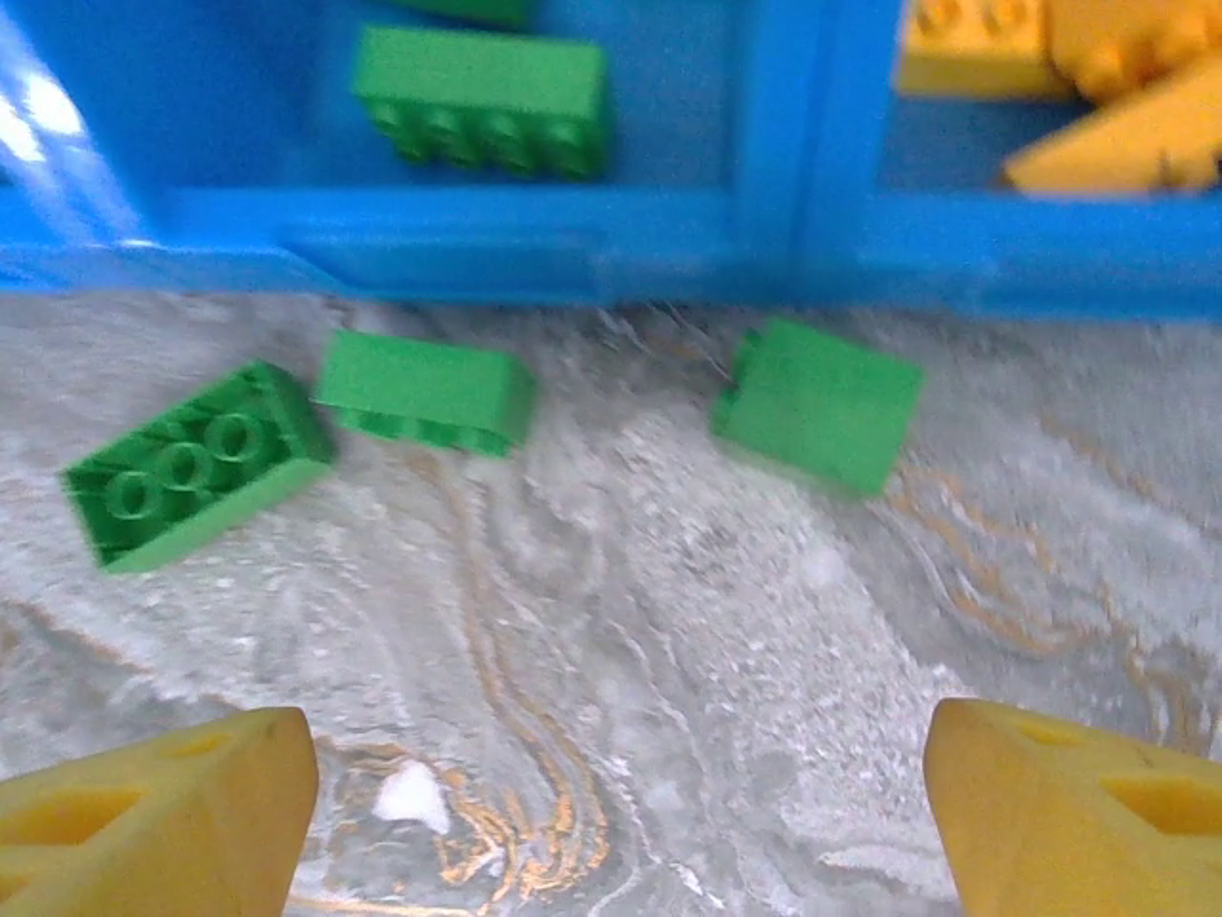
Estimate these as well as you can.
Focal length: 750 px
width of the small green lego at pixel column 392, row 386?
Answer: around 2.4cm
Roughly how long would you say the small green lego at pixel column 392, row 386 is?
Answer: around 5.4cm
what is distance of the small green lego at pixel column 392, row 386 to the camera
Answer: around 18.5cm
What's the spatial distance between the small green lego at pixel column 392, row 386 and the green brick at pixel column 472, row 100?
Answer: around 7.6cm
